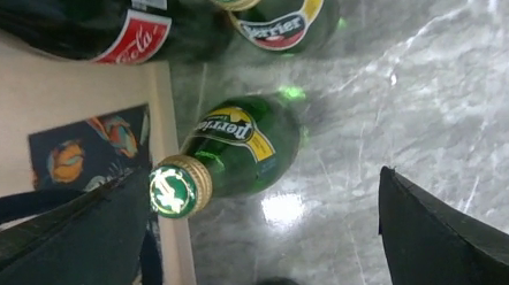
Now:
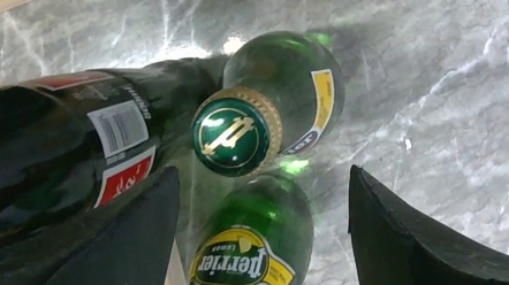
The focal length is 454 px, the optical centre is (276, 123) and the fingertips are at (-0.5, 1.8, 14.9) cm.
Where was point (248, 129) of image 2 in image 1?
out of view
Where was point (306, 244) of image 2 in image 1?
[290, 149]
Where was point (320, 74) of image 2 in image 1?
out of view
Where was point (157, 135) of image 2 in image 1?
[174, 16]
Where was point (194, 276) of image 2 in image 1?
[191, 132]
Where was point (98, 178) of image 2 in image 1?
[122, 18]
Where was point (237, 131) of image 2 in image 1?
out of view
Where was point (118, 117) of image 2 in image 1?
out of view
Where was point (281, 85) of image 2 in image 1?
out of view
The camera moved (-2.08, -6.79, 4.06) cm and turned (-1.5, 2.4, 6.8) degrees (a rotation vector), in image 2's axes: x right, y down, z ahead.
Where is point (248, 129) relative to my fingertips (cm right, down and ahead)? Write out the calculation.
In image 1: out of view, so can't triangulate
Depth ~ 13.6 cm
Right of the camera = (x - centre x) * depth / focal length = (248 - 276) * 13.6 / 454 = -0.8 cm
Down from the camera = (y - centre y) * depth / focal length = (129 - 123) * 13.6 / 454 = 0.2 cm
From the fingertips = (right, down, depth) - fingertips = (-0.8, 0.2, 13.6) - (-0.5, 1.8, 14.9) = (-0.3, -1.6, -1.3) cm
If I closed now, would that point be between the fingertips? no
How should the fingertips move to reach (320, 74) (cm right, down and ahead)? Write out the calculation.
In image 1: out of view, so can't triangulate
Depth ~ 20.8 cm
Right of the camera = (x - centre x) * depth / focal length = (320 - 276) * 20.8 / 454 = 2.0 cm
Down from the camera = (y - centre y) * depth / focal length = (74 - 123) * 20.8 / 454 = -2.2 cm
From the fingertips = (right, down, depth) - fingertips = (2.0, -2.2, 20.8) - (-0.5, 1.8, 14.9) = (2.5, -4.0, 5.9) cm
If I closed now, would that point be between the fingertips? no
